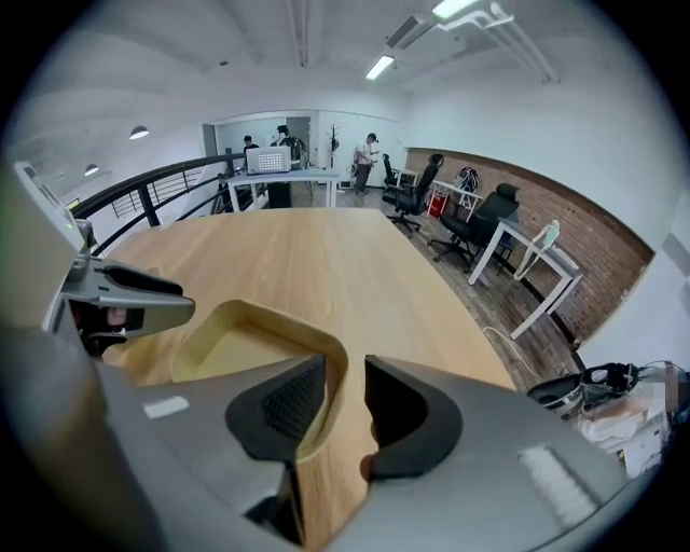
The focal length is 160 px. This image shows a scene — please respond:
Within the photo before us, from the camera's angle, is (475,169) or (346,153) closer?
(475,169)

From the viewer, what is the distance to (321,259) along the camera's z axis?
1.080 feet

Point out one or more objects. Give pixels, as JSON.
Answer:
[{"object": "plate", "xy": [249, 335]}]

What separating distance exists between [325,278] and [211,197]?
69.66 inches

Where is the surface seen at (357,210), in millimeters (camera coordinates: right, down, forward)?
(36, -253, 573)

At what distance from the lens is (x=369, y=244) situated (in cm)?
39.1

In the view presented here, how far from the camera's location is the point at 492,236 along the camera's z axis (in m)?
1.292

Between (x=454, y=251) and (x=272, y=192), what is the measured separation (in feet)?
8.991

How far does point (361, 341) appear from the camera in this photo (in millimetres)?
203

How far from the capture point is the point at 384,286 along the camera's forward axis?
0.931ft

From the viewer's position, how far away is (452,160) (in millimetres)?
2238

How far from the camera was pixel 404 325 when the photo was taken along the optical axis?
0.225m

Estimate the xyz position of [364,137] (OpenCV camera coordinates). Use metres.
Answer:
(0.428, -3.536, 3.274)

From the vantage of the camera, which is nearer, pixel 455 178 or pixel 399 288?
pixel 399 288

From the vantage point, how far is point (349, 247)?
0.373m

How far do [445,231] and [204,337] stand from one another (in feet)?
9.578

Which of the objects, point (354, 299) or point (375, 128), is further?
point (375, 128)

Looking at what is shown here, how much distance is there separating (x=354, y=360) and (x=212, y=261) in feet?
1.174
